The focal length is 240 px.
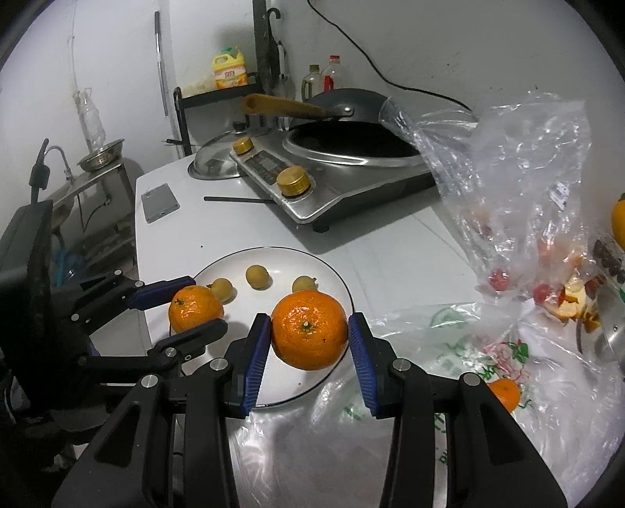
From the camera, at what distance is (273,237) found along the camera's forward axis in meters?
0.34

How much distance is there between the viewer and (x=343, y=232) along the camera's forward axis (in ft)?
1.13

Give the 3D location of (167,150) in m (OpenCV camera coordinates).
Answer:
(-0.860, -0.642, 1.180)

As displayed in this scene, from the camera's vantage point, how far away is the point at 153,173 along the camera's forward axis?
0.62 meters

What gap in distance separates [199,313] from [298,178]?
18.8 cm

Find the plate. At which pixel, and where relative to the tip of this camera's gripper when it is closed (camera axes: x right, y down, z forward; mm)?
(324, 269), offset (14, -22, 121)

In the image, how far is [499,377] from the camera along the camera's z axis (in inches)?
6.44

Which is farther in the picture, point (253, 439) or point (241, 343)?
point (253, 439)

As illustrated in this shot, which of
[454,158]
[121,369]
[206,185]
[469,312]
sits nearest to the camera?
[121,369]

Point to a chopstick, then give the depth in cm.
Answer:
[238, 199], 42.3 cm

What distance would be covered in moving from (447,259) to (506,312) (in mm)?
130

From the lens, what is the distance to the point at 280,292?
0.849ft

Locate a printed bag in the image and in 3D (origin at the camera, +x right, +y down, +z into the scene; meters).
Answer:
(469,351), at (0.159, 0.095, 0.186)

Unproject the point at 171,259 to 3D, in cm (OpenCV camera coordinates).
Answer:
(-20.5, 0.5, 31.7)

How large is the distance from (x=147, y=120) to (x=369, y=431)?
5.268 ft

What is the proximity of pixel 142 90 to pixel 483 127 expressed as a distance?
1.57 meters

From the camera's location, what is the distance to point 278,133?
47.5 cm

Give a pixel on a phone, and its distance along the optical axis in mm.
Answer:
(159, 203), 436 mm

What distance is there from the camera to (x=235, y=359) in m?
0.08

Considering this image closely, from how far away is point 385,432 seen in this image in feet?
0.49

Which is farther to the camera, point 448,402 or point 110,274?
point 110,274
